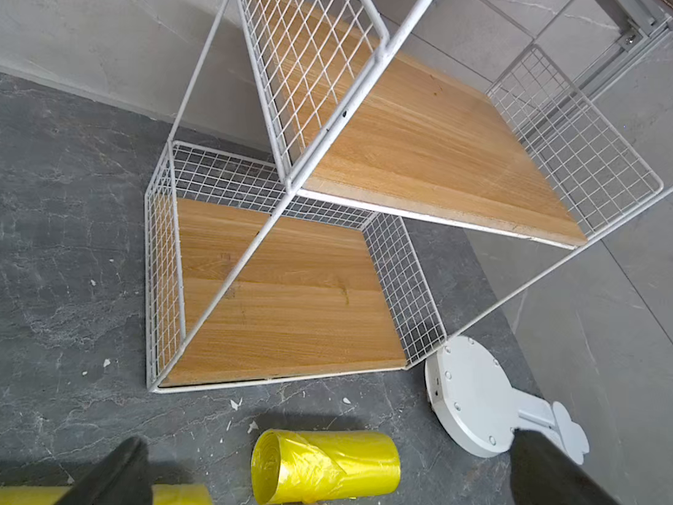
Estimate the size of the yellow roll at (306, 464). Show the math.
True size: about 13.3 cm
Edges: (250, 468), (400, 459)
Size in the image = sqrt((400 - 250)^2 + (468 - 459)^2) = 150 px
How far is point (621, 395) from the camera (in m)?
0.620
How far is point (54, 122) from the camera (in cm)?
43.1
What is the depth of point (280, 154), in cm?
20.8
